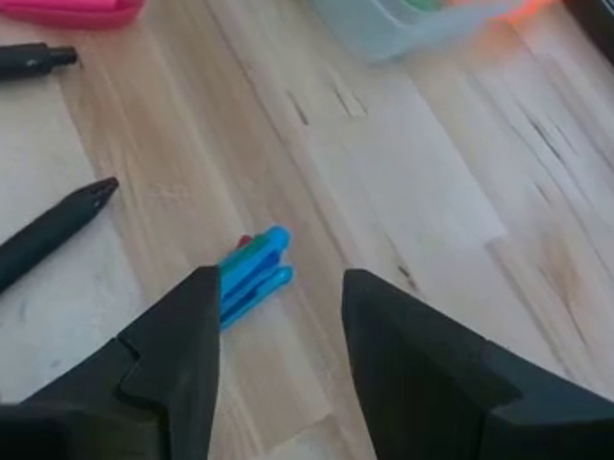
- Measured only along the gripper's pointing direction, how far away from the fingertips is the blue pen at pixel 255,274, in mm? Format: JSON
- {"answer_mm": 59}
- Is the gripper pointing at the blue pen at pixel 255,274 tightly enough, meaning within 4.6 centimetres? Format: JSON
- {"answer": true}
